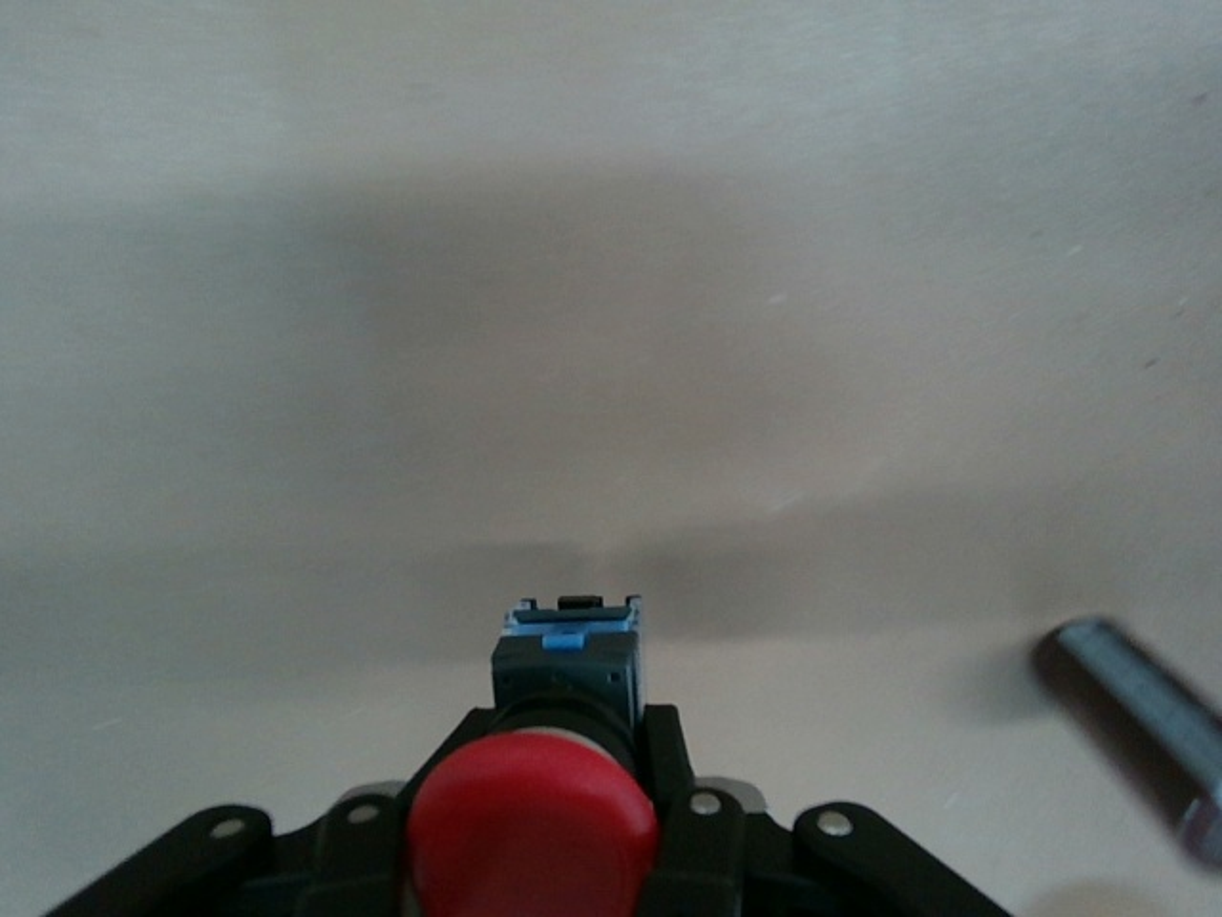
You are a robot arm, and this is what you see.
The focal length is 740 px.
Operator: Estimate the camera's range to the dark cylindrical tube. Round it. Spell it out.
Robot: Seventeen centimetres
